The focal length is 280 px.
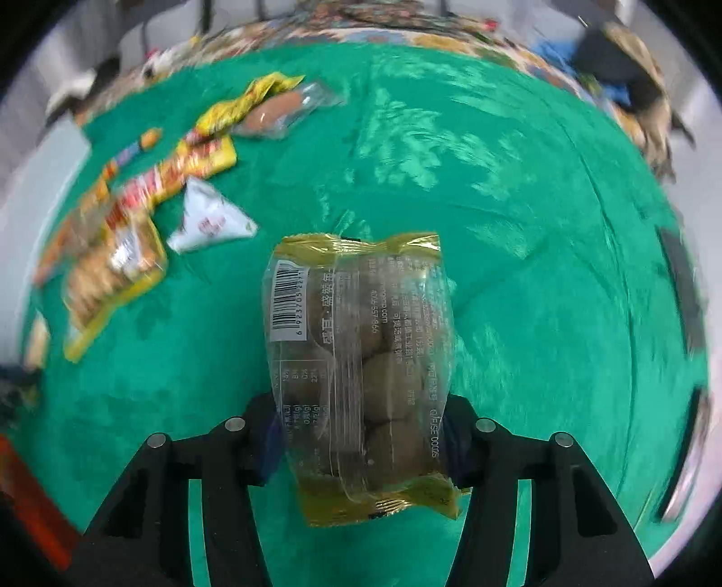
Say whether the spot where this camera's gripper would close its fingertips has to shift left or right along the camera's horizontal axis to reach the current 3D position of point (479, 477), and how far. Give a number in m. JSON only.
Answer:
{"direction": "right", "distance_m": 0.033}

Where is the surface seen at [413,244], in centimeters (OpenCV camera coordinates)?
(2.1, -1.9, 9.6)

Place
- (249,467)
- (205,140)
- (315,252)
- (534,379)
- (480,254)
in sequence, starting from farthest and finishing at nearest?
(205,140) > (480,254) > (534,379) > (315,252) > (249,467)

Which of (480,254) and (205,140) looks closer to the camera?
(480,254)

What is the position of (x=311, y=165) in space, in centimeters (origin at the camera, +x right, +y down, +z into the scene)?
(-3.4, -10.1, 19.2)

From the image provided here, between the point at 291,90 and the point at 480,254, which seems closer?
the point at 480,254

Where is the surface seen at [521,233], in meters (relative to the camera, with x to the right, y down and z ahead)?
(0.117, -0.046, 0.167)

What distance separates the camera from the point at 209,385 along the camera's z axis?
13.8cm

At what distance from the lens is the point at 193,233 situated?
0.14 m

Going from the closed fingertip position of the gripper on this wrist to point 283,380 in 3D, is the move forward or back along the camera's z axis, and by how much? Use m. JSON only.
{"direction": "back", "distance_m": 0.047}

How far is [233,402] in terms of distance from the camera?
136 mm

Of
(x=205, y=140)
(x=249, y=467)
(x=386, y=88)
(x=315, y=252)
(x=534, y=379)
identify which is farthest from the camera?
(x=386, y=88)

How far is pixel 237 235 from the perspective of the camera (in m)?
0.16

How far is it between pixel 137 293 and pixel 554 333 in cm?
28.8

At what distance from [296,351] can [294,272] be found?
2.6 cm

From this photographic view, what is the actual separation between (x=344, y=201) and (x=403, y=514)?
19.3cm

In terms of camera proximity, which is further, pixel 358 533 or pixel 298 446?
pixel 358 533

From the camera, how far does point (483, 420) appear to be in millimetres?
76

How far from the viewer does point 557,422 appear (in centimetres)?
12.3

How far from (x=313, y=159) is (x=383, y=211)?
0.248 feet

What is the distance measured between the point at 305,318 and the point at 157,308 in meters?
0.14

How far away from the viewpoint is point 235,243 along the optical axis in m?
0.17

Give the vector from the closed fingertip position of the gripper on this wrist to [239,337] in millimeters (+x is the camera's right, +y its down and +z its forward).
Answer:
(-68, -14, 19)

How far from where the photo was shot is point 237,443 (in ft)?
0.22

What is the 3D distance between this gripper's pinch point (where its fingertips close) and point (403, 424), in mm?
54

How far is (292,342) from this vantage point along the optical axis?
0.08m

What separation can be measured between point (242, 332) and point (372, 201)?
0.12m
